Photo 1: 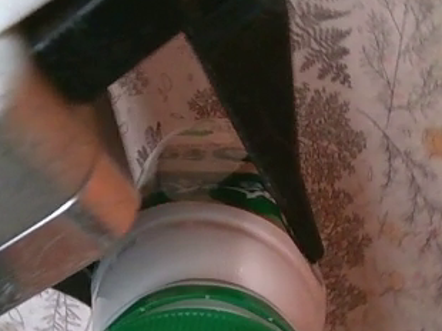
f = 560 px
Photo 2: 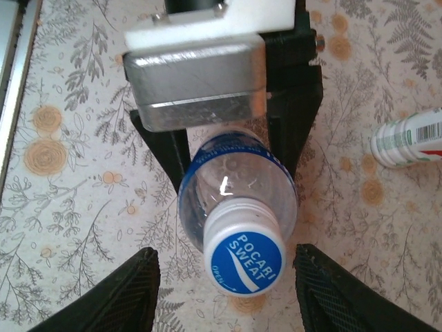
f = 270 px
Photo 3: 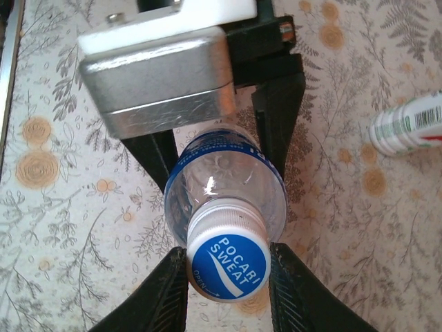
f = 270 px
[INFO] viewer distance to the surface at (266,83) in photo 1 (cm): 12.0
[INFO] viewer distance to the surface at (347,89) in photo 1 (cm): 34.7
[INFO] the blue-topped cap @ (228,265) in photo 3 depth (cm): 8.6
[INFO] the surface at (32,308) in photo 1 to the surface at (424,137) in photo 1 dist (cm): 24.9
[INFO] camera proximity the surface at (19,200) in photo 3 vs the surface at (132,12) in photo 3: surface at (19,200) in photo 3
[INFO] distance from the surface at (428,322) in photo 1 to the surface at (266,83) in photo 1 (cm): 24.7
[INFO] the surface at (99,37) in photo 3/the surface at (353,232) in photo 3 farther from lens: surface at (353,232) in photo 3
